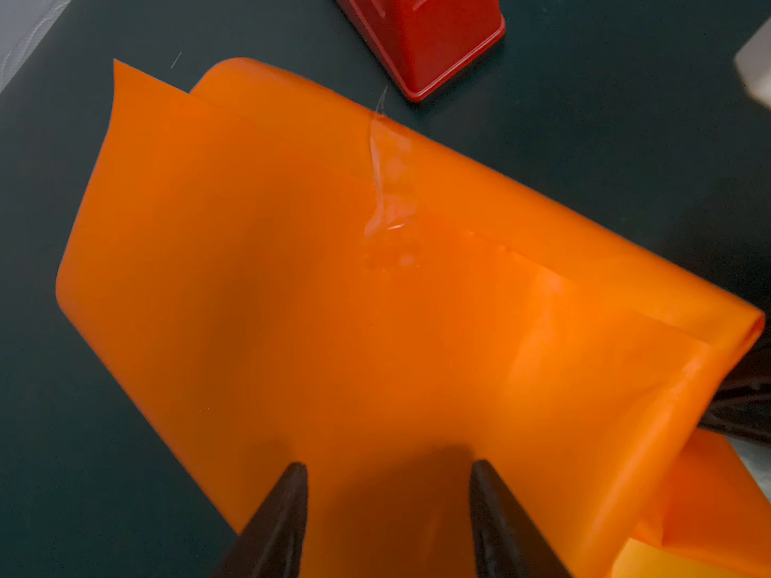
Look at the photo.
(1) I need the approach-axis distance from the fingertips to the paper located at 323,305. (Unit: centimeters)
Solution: 3.3 cm.
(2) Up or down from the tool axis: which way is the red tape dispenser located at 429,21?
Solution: Up.
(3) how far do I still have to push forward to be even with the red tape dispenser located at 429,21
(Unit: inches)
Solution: 5.3 in.
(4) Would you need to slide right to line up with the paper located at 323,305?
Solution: No.
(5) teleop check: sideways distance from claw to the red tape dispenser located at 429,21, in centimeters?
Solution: 2.1 cm right.
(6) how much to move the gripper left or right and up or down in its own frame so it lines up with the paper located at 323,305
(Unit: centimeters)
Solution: 1.8 cm left / 3.4 cm up.
